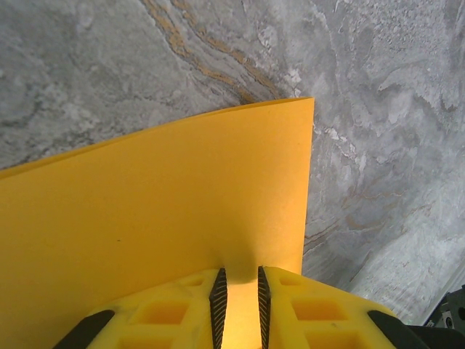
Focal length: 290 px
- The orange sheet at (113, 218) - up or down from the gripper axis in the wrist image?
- up
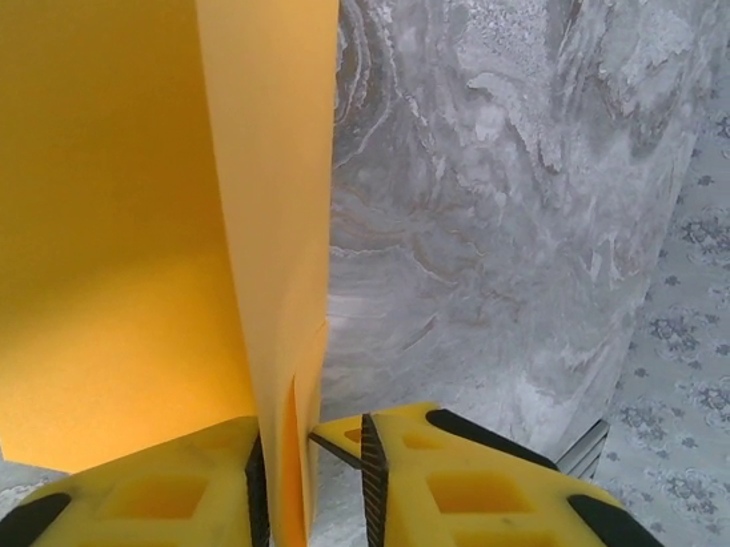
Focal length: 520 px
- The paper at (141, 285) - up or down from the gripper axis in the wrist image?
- up
